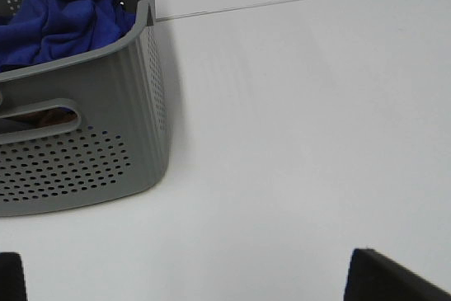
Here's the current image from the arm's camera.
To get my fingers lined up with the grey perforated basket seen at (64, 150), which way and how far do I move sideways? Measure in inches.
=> 4in left.
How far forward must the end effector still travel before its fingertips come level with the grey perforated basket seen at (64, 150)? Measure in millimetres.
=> 258mm in the pointing direction.
